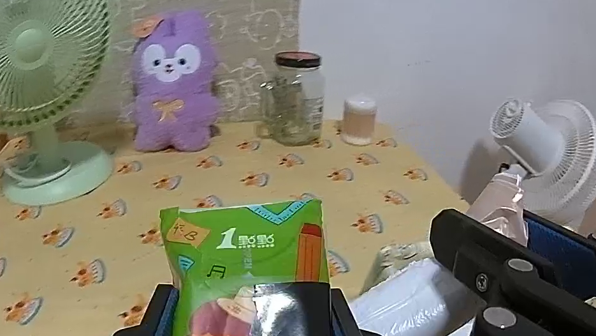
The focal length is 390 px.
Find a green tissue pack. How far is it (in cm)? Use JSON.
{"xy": [248, 297], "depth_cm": 9.9}
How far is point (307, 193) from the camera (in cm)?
49.2
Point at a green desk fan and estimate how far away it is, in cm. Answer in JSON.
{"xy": [25, 68], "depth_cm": 34.6}
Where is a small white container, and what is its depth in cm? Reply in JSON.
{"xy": [360, 119], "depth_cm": 61.2}
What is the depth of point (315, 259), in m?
0.108
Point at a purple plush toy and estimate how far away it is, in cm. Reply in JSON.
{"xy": [173, 84], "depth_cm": 56.2}
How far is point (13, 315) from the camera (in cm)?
30.2
